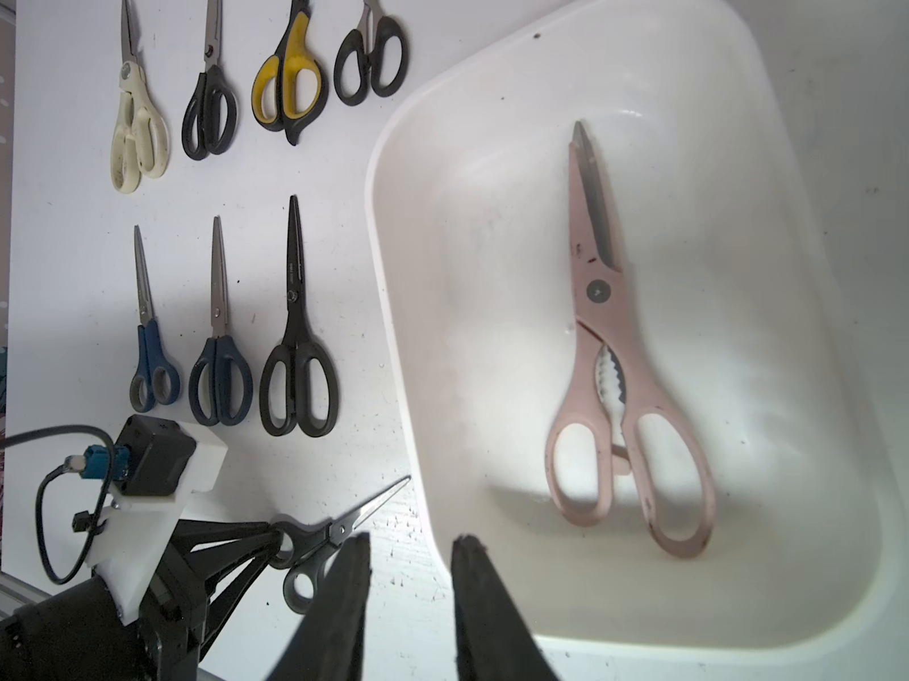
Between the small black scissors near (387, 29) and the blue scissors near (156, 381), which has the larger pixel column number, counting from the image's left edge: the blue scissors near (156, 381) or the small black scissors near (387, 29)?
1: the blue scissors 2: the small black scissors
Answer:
2: the small black scissors
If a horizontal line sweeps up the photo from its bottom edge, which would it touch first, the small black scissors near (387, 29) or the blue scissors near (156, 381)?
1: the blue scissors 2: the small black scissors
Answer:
1: the blue scissors
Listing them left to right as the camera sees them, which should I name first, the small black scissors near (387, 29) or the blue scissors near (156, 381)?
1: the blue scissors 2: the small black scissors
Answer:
1: the blue scissors
